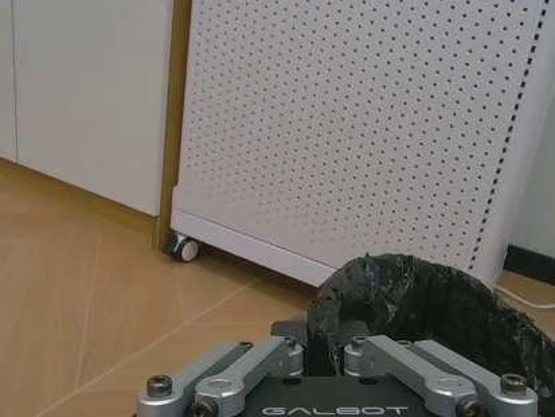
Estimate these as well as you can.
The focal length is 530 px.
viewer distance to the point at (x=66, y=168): 108.9 centimetres
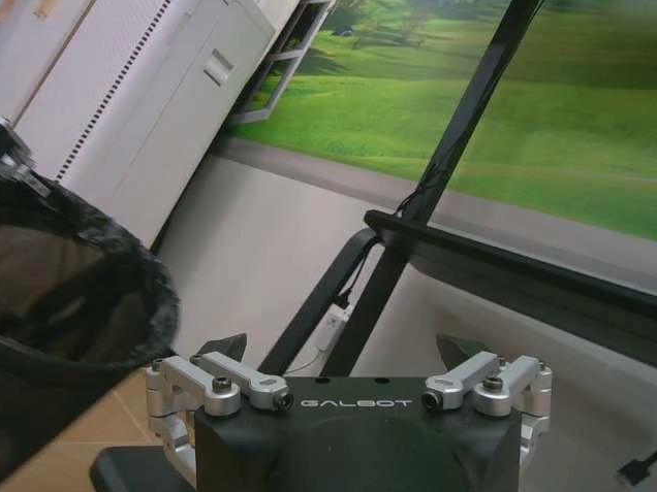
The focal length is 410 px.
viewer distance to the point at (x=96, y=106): 96.4 centimetres
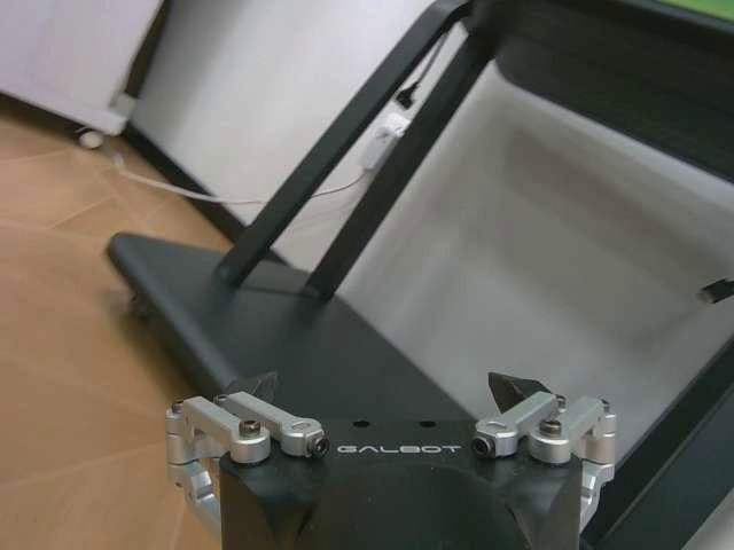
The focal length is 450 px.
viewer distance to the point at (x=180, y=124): 119.5 centimetres
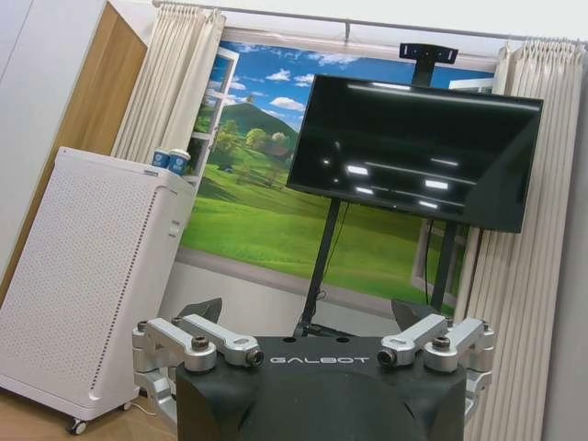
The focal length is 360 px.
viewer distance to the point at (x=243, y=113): 200.9 centimetres
